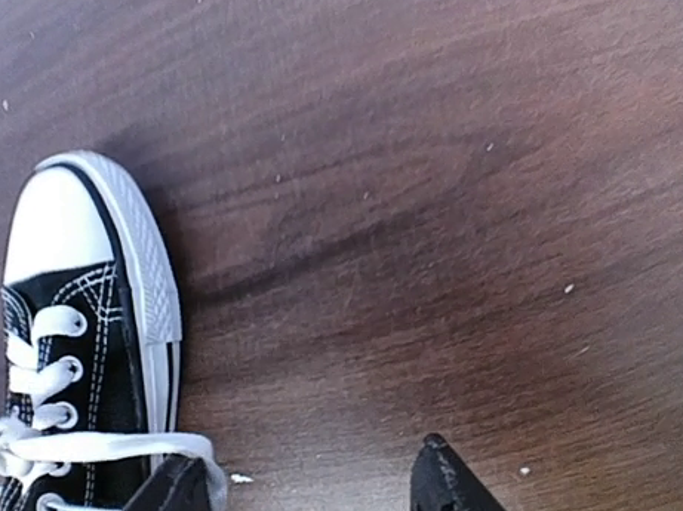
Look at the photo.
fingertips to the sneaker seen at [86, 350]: 10.4 centimetres.
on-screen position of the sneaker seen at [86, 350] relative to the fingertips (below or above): Above.
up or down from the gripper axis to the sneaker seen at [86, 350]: Down.
